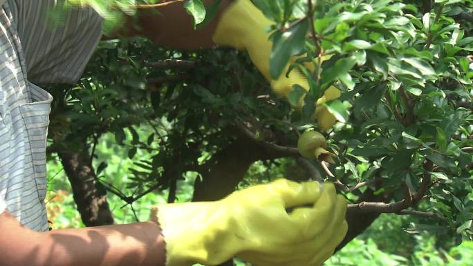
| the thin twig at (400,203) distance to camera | 1.61 m |
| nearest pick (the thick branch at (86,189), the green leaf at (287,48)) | the green leaf |
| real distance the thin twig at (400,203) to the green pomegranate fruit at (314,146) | 0.16 m |
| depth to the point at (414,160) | 1.55 m |
